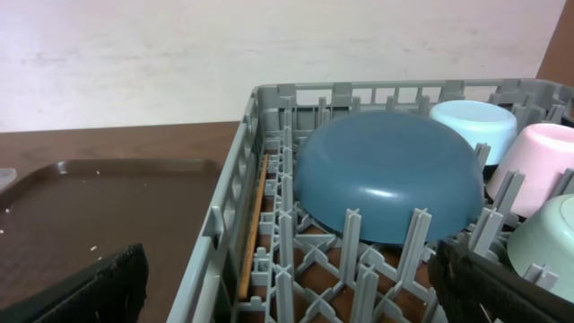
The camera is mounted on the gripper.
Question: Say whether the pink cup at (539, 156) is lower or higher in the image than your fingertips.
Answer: higher

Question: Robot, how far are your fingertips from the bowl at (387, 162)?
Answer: ~20.3 cm

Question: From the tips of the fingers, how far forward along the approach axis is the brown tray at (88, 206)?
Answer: ~24.9 cm

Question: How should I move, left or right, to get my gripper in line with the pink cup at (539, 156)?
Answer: right

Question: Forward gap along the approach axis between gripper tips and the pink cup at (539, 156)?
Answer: ~19.0 cm

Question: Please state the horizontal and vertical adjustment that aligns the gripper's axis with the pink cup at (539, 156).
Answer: right by 25.0 cm, down by 4.3 cm

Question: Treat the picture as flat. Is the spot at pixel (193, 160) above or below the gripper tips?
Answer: above

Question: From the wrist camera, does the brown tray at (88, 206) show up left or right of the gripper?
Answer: left

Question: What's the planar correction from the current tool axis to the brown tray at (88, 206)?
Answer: left by 26.2 cm, down by 14.4 cm

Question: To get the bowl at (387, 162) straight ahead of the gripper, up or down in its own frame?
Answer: down

